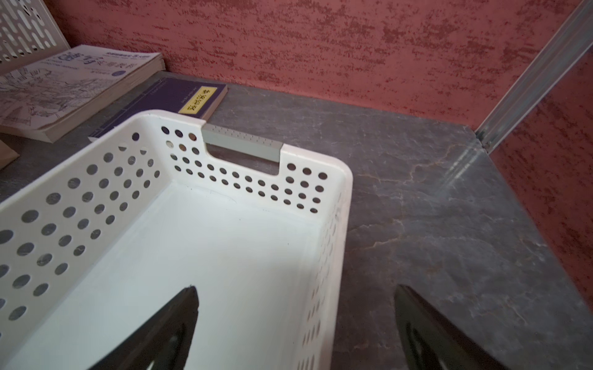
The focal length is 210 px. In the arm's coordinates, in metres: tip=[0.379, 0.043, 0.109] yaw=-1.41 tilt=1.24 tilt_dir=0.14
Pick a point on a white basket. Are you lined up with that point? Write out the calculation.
White basket: at (225, 256)
Where the gripper would land, going straight down: (284, 341)
Gap right in the picture: about -0.060 m
Gap up in the picture: about 0.061 m
Picture right, in the arm's axes = (cos(yaw), sin(yaw)) = (cos(-1.41), sin(-1.41)) = (0.160, -0.987)
Picture up, in the arm's axes = (-sin(yaw), cos(yaw)) = (0.987, 0.160)
Move = gap right * picture right + gap up * picture up = -0.060 * (0.160, -0.987) + 0.061 * (0.987, 0.160) = (0.051, 0.069) m
Goal = tip + move = (0.379, 0.043) + (0.051, 0.069) = (0.430, 0.112) m
Length of the move = sqrt(0.051^2 + 0.069^2) = 0.086 m
Lined up (within 0.02 m)? 0.086 >= 0.02, so no
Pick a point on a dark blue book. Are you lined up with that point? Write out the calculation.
Dark blue book: at (173, 96)
Where the gripper would land, going straight down: (284, 341)
Gap right in the picture: about -0.208 m
Gap up in the picture: about 0.323 m
Picture right, in the arm's axes = (cos(yaw), sin(yaw)) = (cos(-1.41), sin(-1.41)) = (0.160, -0.987)
Picture up, in the arm's axes = (-sin(yaw), cos(yaw)) = (0.987, 0.160)
Move = gap right * picture right + gap up * picture up = -0.208 * (0.160, -0.987) + 0.323 * (0.987, 0.160) = (0.286, 0.257) m
Goal = tip + move = (0.379, 0.043) + (0.286, 0.257) = (0.665, 0.300) m
Length of the move = sqrt(0.286^2 + 0.257^2) = 0.385 m
Lined up (within 0.02 m)? 0.385 >= 0.02, so no
